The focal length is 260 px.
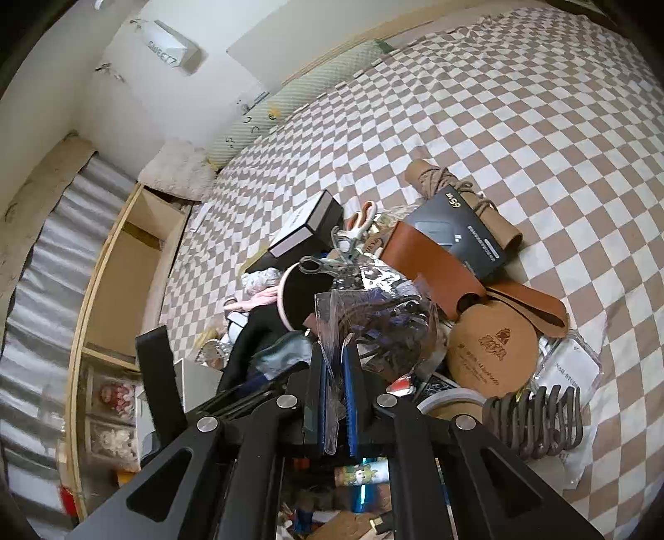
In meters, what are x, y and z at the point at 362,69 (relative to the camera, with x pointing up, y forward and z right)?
(0.757, 0.661, 0.097)

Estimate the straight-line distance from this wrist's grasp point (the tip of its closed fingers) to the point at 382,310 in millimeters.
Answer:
39

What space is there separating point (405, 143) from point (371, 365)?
436 mm

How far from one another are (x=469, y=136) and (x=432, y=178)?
0.510 ft

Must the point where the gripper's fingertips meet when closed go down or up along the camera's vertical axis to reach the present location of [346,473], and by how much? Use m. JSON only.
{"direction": "down", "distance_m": 0.150}

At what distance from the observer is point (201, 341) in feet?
1.533

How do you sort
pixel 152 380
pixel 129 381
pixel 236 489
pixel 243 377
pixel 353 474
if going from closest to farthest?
pixel 236 489, pixel 152 380, pixel 353 474, pixel 243 377, pixel 129 381

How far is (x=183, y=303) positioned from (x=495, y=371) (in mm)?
799

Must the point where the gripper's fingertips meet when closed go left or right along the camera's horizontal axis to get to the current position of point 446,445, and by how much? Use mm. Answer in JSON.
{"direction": "right", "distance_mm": 32}

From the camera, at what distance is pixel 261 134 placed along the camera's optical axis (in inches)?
35.01

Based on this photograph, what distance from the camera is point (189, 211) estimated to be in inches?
39.67

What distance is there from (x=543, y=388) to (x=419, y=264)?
164 mm

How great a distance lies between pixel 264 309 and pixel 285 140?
0.685m

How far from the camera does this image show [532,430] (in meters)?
0.134

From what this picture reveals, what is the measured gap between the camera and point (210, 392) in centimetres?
39.6

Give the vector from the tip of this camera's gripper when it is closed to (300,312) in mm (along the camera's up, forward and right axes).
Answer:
(7, 152, -38)

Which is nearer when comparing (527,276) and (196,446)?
(196,446)

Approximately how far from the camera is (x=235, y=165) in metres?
0.921

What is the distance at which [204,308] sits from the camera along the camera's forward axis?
621 mm

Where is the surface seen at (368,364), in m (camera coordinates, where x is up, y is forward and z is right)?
(-0.045, 0.141, 0.020)

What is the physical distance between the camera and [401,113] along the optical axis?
461mm

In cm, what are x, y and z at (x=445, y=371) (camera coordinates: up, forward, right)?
(-8.1, 21.7, 10.5)

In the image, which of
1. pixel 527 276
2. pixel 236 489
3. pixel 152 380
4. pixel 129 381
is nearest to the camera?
pixel 236 489

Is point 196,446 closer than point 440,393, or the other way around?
point 196,446

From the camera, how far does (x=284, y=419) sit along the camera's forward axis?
0.071m

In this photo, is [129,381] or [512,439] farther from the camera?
[129,381]

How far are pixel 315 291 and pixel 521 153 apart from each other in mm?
370
